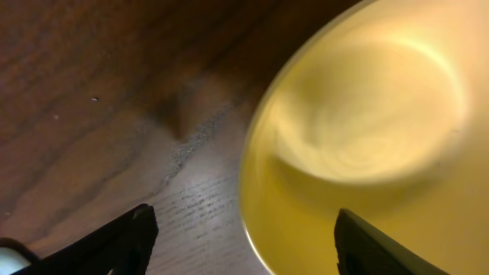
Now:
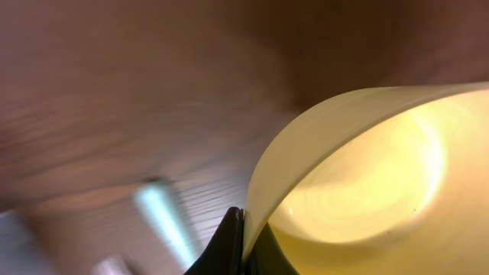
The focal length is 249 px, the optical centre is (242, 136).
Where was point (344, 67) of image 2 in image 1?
[239, 35]
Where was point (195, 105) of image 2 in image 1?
[15, 132]
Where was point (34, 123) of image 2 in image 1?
out of view
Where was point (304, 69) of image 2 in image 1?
[171, 48]
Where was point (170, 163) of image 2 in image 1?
[15, 220]
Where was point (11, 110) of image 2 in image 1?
out of view
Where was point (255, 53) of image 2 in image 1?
[80, 31]
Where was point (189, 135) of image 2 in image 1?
[26, 178]
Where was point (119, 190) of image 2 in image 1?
out of view
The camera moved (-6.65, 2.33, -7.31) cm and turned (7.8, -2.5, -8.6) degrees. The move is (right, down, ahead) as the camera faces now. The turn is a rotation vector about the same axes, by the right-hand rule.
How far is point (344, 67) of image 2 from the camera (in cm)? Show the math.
In image 1: (239, 35)
Lens distortion: small
Corrected for the turn = (239, 35) rotated by (-7.8, 2.5, 8.6) degrees = (262, 74)
Shift in x = 262 - 344 = -82 px
Pixels from centre = 262 - 242 = 20 px
Depth = (focal length × move right - pixels from centre × move ahead) / shift = (249 × (-6.65) - 20 × (-7.31)) / (-82) = (-1655.85 - (-146.2)) / (-82) = -1509.65 / (-82) = 18.4 cm
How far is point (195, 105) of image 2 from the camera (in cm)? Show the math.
In image 1: (15, 132)
Lens distortion: small
Corrected for the turn = (15, 132) rotated by (-7.8, 2.5, 8.6) degrees = (35, 133)
Shift in x = 35 - 195 = -160 px
Pixels from centre = 35 - 242 = -207 px
Depth = (focal length × move right - pixels from centre × move ahead) / shift = (249 × (-6.65) - (-207) × (-7.31)) / (-160) = (-1655.85 - 1513.17) / (-160) = -3169.02 / (-160) = 19.8 cm
